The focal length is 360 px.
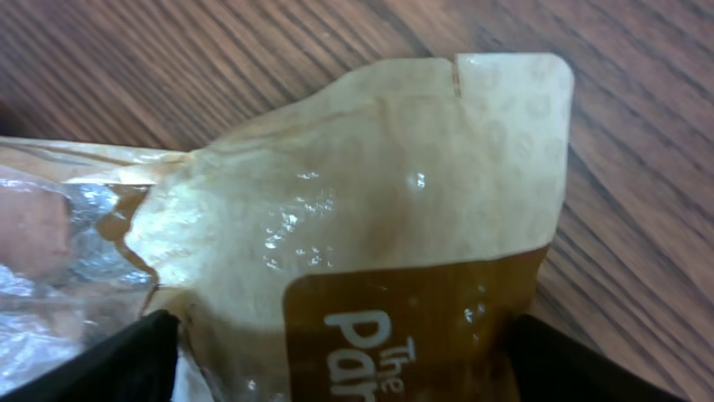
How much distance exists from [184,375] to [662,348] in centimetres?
13.5

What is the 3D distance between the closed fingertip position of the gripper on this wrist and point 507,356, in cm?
4.2

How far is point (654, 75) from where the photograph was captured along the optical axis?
9.4cm

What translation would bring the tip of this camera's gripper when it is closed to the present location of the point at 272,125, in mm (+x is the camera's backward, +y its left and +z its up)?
(-5, 22, 55)

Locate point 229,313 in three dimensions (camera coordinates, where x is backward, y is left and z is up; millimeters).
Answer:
(-91, 31, -29)

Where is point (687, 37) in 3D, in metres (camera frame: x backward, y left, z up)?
(-0.092, -0.086, 0.042)

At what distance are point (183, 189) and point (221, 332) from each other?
1.52 inches

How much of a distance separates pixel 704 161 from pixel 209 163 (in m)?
0.13

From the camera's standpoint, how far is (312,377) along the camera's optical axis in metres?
0.09

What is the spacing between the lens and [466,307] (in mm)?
90

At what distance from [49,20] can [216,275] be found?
97mm

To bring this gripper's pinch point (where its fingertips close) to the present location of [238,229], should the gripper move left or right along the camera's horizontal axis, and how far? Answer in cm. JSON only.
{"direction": "left", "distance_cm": 2.9}

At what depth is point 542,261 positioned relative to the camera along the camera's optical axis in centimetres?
10.3

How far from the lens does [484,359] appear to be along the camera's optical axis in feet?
0.30

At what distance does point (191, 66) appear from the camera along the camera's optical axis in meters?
0.11

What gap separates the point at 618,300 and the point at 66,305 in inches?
6.31

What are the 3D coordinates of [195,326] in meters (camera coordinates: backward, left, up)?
(-0.094, 0.041, -0.033)

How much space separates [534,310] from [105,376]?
4.19 inches

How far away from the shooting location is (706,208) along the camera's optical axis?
9.6cm

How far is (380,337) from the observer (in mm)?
89

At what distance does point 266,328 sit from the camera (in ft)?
0.30
